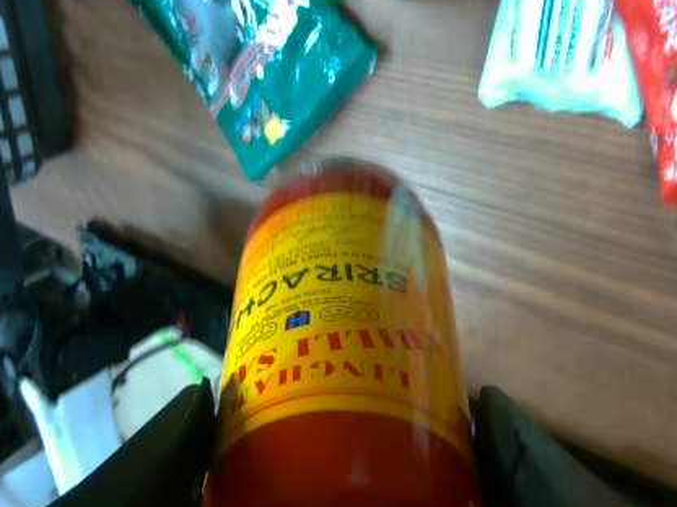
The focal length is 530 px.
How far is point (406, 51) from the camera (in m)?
0.311
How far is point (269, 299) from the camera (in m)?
0.094
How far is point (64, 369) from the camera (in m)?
0.403
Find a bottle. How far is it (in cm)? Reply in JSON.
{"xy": [345, 424], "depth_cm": 7.2}
